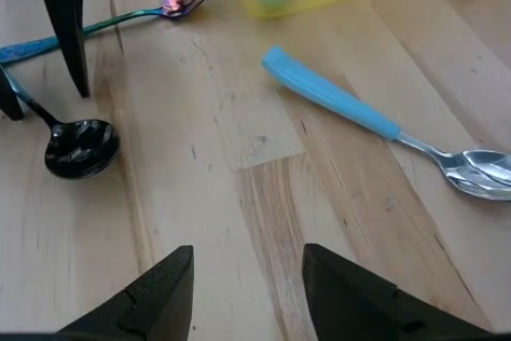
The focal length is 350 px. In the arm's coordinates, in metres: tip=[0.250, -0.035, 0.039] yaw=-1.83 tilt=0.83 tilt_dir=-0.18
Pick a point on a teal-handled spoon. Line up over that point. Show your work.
Teal-handled spoon: at (14, 53)
Spot straight below the gripper: (251, 296)
Error right in the image ≈ -0.160 m
Error up in the image ≈ 0.172 m
Image right, in the arm's axes = (cos(yaw), sin(yaw)) = (cos(-1.83), sin(-1.83)) = (-0.256, -0.967)
Image up, in the arm's axes = (-sin(yaw), cos(yaw)) = (0.967, -0.256)
Move = error right × image right + error up × image up = -0.160 × (-0.256, -0.967) + 0.172 × (0.967, -0.256) = (0.207, 0.111) m
New position = tip + move = (0.250, -0.035) + (0.207, 0.111) = (0.457, 0.076) m
Length of the move = √(0.207² + 0.111²) = 0.235 m
Lined up before the move (within 0.02 m)? 0.235 ≥ 0.02, so no
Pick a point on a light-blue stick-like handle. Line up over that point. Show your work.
Light-blue stick-like handle: at (297, 77)
Spot straight below the gripper: (251, 296)
Error right in the image ≈ 0.032 m
Error up in the image ≈ 0.120 m
Image right, in the arm's axes = (cos(yaw), sin(yaw)) = (cos(-1.83), sin(-1.83)) = (-0.256, -0.967)
Image up, in the arm's axes = (-sin(yaw), cos(yaw)) = (0.967, -0.256)
Move = error right × image right + error up × image up = 0.032 × (-0.256, -0.967) + 0.120 × (0.967, -0.256) = (0.108, -0.062) m
New position = tip + move = (0.250, -0.035) + (0.108, -0.062) = (0.358, -0.097) m
Length of the move = √(0.108² + (-0.062)²) = 0.125 m
Lined up before the move (within 0.02 m)? 0.125 ≥ 0.02, so no
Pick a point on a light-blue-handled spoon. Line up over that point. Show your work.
Light-blue-handled spoon: at (493, 176)
Spot straight below the gripper: (251, 296)
Error right in the image ≈ 0.114 m
Error up in the image ≈ 0.049 m
Image right, in the arm's axes = (cos(yaw), sin(yaw)) = (cos(-1.83), sin(-1.83)) = (-0.256, -0.967)
Image up, in the arm's axes = (-sin(yaw), cos(yaw)) = (0.967, -0.256)
Move = error right × image right + error up × image up = 0.114 × (-0.256, -0.967) + 0.049 × (0.967, -0.256) = (0.018, -0.123) m
New position = tip + move = (0.250, -0.035) + (0.018, -0.123) = (0.268, -0.158) m
Length of the move = √(0.018² + (-0.123)²) = 0.124 m
Lined up before the move (within 0.02 m)? 0.124 ≥ 0.02, so no
